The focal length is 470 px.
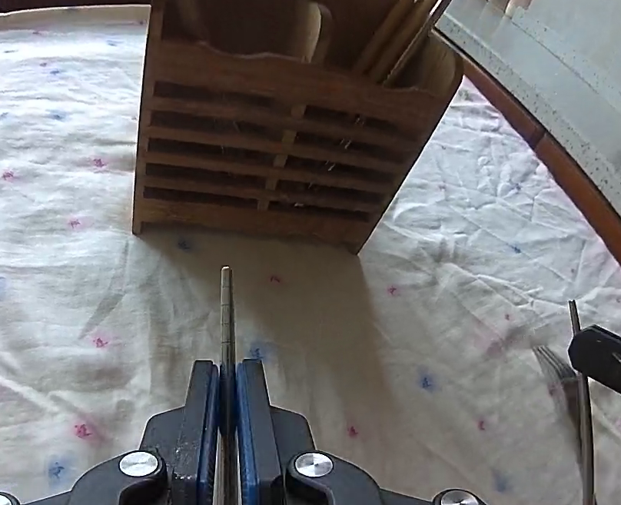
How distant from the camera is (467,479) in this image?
219 millimetres

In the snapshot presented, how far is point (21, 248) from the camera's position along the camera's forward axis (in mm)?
211

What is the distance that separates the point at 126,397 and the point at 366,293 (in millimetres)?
150

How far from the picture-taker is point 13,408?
0.529ft

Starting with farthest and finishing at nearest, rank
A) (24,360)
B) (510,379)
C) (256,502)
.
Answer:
(510,379) > (24,360) > (256,502)

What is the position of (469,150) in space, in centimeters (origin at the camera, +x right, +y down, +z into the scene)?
(16.2, -10.1, 45.3)

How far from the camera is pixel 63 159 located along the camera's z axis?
10.33 inches

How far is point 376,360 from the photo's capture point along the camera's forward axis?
9.79 inches

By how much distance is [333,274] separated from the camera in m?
0.279

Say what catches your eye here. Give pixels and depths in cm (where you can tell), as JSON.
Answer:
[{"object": "wooden utensil holder", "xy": [283, 149], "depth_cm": 22.6}, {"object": "metal chopstick", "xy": [224, 319]}]

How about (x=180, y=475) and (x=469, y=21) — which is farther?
(x=469, y=21)

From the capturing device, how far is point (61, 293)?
205 mm

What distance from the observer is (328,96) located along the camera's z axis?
0.676 ft

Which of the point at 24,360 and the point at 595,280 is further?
the point at 595,280

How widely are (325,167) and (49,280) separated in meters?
0.151

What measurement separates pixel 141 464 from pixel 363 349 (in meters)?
0.188

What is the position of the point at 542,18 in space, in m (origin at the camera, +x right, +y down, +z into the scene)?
(0.498, -0.467, 0.807)

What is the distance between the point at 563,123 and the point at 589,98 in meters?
0.238
